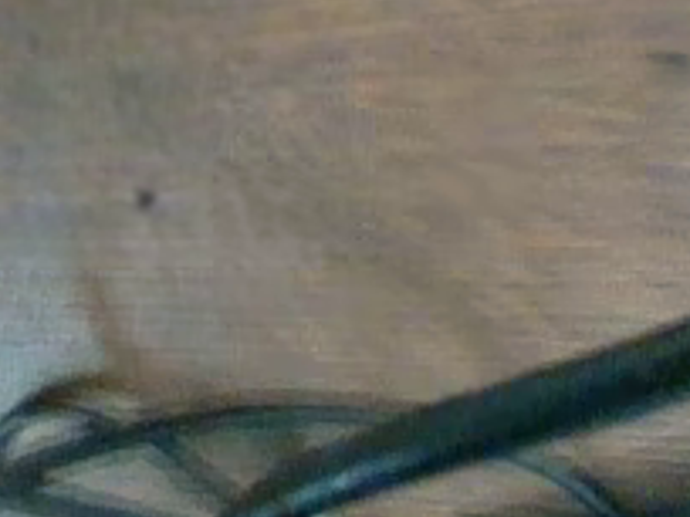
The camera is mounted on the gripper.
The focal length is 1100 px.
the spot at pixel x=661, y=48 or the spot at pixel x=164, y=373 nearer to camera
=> the spot at pixel x=661, y=48
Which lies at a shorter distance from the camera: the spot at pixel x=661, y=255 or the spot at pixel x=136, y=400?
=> the spot at pixel x=661, y=255
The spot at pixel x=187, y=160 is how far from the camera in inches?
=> about 5.8 inches
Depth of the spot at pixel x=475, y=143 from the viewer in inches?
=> about 5.3 inches
